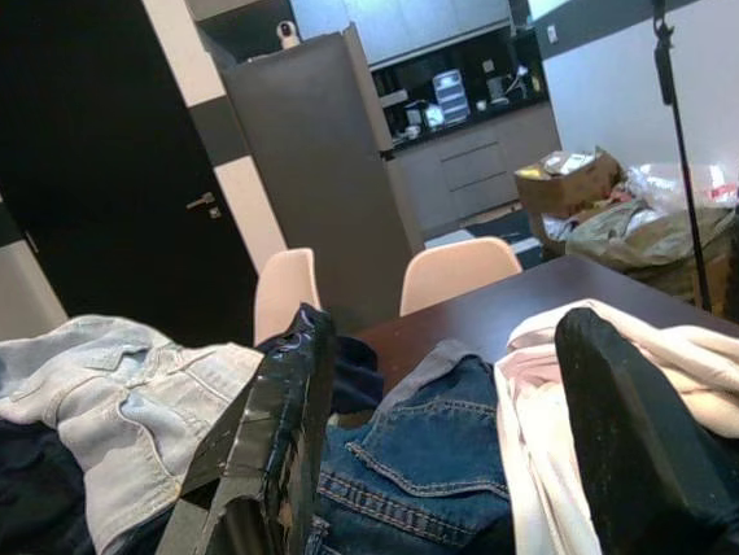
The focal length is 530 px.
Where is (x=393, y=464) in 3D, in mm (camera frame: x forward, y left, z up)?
(327, -15, -116)

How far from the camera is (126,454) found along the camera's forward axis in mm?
340

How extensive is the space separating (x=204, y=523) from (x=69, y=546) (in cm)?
41.7

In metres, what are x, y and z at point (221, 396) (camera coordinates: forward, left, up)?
(0.357, 0.100, -0.079)

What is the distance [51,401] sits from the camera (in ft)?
1.37

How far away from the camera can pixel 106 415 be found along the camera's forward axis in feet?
1.17

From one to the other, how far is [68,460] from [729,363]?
441 millimetres

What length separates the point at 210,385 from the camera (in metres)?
0.38

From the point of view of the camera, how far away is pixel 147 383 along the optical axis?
0.43 meters

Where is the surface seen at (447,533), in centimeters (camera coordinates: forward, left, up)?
(27.4, -4.1, -13.4)

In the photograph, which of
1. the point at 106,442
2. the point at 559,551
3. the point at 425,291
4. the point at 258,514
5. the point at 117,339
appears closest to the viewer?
the point at 258,514

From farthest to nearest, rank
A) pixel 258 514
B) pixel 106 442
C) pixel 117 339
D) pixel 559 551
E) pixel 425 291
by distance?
pixel 425 291 > pixel 117 339 > pixel 106 442 > pixel 559 551 > pixel 258 514

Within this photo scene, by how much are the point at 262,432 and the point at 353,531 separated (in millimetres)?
235

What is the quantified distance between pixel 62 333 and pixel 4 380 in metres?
0.07

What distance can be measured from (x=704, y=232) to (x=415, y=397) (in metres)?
1.37

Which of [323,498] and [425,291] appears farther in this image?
[425,291]

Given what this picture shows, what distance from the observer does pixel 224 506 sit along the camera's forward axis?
0.06 meters

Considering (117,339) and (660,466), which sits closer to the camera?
(660,466)

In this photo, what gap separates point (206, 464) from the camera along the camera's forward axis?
70mm

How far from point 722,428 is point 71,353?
519 millimetres

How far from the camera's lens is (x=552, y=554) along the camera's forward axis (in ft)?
0.90

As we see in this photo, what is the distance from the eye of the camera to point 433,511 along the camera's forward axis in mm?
281
